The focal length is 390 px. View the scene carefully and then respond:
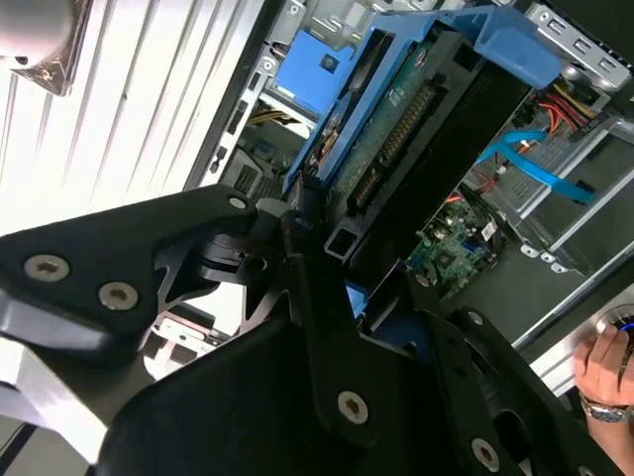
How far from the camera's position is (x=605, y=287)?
326mm

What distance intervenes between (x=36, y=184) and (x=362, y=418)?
59.7 centimetres

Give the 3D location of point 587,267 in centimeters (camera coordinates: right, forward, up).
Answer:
(24.6, 35.1, -2.8)

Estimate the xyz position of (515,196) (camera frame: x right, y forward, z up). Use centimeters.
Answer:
(18.1, 35.3, 3.6)

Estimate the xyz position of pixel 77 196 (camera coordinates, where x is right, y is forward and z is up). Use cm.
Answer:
(-31.7, 52.0, 5.3)

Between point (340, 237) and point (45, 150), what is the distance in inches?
20.44

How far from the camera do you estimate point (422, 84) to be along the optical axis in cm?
10.4

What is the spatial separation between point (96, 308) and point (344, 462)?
0.046 meters

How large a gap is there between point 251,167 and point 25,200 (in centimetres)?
40.2

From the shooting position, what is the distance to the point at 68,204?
0.527 meters

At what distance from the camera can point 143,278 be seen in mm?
73

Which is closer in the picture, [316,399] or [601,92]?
[316,399]

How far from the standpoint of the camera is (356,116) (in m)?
0.145

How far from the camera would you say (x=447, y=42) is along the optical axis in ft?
0.326

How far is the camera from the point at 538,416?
9.0cm

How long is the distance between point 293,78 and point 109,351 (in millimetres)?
240

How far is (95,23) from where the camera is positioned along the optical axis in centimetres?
41.4

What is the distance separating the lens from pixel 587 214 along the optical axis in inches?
12.46

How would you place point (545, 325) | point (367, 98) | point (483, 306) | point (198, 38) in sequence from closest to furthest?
point (367, 98), point (545, 325), point (198, 38), point (483, 306)

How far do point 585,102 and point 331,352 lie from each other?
0.365 m

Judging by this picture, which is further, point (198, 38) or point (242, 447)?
point (198, 38)

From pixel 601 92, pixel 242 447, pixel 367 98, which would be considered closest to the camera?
pixel 242 447

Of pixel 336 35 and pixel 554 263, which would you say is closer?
pixel 336 35
